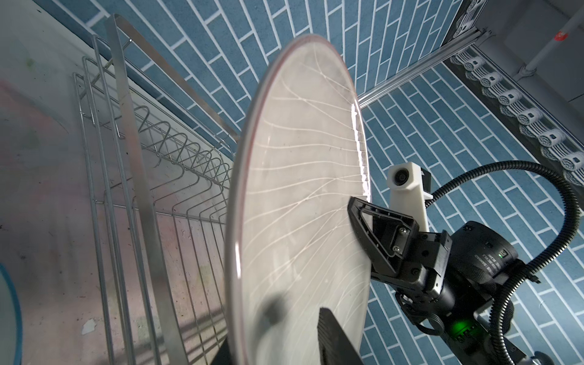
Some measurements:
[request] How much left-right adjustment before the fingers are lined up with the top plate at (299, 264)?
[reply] Right 0.9 centimetres.
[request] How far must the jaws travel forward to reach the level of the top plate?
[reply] About 2.4 centimetres.
